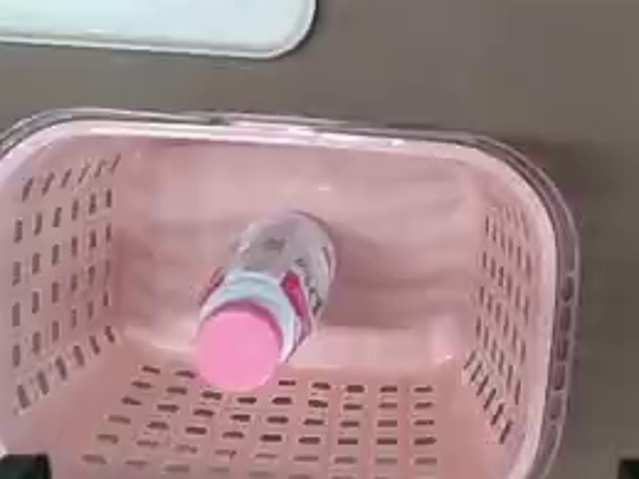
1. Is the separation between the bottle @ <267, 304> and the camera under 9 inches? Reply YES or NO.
NO
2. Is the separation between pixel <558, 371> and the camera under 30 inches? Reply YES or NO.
YES
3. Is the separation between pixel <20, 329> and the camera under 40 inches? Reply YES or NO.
YES
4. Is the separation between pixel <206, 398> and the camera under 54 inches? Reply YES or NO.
YES
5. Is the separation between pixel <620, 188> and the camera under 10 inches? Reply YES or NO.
NO
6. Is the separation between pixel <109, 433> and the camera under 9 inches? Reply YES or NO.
NO
